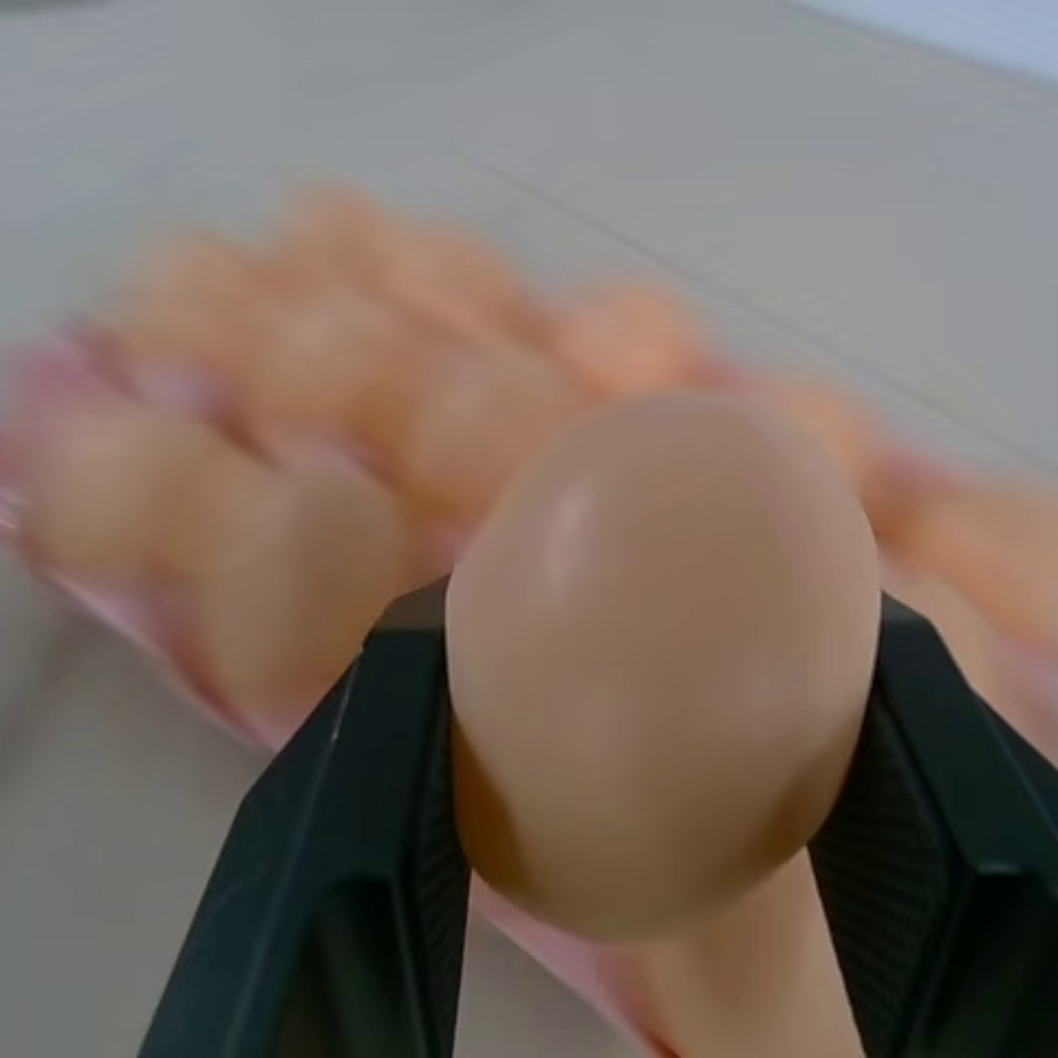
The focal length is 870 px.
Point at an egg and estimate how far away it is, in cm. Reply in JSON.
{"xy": [666, 589], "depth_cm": 6.4}
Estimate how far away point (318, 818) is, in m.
0.06
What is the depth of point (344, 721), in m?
0.06
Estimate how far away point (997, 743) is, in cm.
6.3
